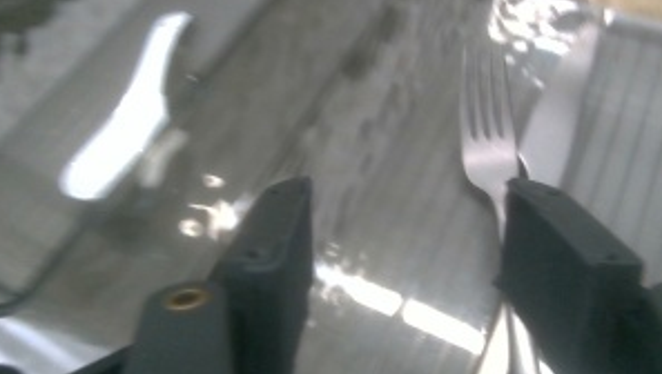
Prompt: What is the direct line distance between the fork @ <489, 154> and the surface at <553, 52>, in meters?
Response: About 0.072 m apart.

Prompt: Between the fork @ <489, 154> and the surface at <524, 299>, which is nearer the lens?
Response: The surface at <524, 299> is closest.

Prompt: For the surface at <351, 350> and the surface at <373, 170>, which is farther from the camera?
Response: It's the surface at <373, 170>.

